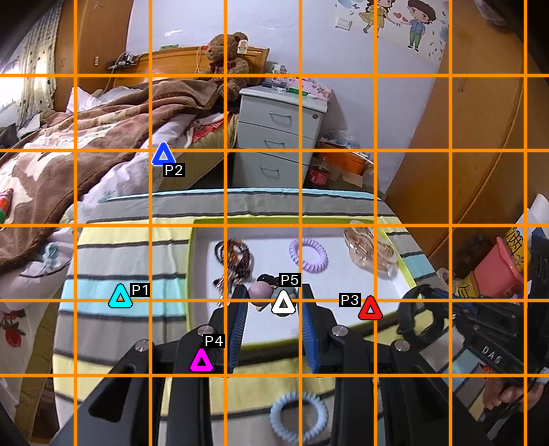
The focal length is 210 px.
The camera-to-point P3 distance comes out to 23 centimetres.
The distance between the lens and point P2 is 53 centimetres.
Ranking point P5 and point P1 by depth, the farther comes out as point P1.
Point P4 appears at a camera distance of 6 centimetres.
